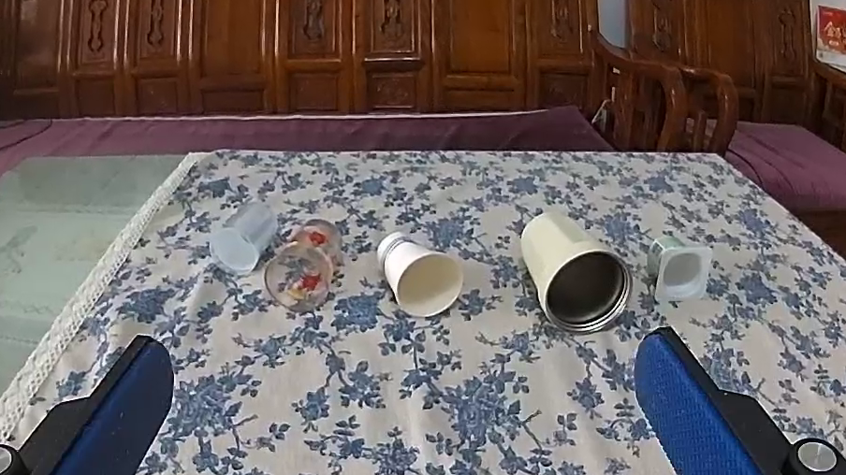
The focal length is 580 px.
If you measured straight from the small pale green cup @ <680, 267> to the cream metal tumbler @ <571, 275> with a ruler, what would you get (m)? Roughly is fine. 0.14 m
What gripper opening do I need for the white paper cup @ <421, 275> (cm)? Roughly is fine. 9 cm
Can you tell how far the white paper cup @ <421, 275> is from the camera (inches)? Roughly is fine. 22 in
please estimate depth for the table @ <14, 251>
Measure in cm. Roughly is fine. 66 cm
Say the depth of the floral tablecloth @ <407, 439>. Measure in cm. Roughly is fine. 42 cm
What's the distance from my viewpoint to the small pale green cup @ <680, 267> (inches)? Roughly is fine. 23 in
